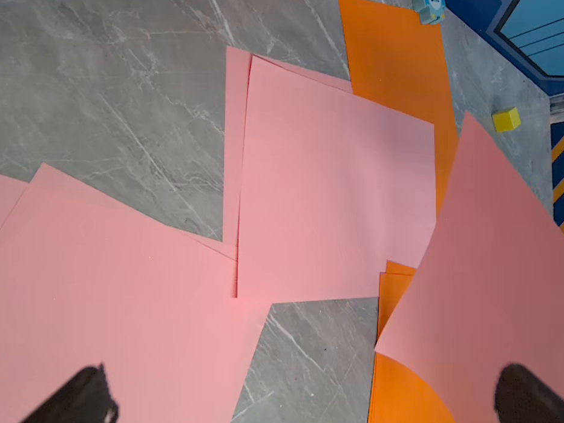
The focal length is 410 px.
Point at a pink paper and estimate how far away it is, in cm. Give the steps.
Pixel: (336, 157)
Edges: (332, 298), (344, 92)
Apparent span = sqrt((344 - 332)^2 + (298 - 92)^2) = 206 px
True span: about 20.9 cm
Distance = focal length * true span / apparent span = 410 * 20.9 / 206 = 41.6 cm
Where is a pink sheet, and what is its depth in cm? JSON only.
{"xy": [90, 283], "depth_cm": 28.0}
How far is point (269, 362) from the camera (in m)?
0.360
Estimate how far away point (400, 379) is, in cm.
45.9
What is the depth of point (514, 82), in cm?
74.3
